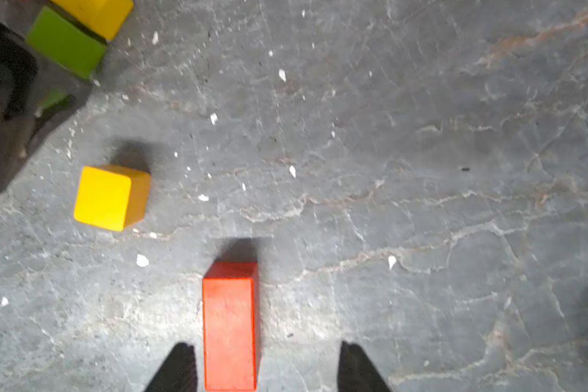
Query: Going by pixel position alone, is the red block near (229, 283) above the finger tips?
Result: yes
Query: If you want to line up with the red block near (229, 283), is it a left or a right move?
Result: left
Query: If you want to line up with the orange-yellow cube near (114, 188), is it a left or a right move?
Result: left
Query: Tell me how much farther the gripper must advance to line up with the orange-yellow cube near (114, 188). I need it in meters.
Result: 0.117
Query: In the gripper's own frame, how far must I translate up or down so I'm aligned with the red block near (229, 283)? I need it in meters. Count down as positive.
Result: 0.069
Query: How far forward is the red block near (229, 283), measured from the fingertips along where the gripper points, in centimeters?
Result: 9.2
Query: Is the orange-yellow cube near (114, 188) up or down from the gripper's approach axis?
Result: down
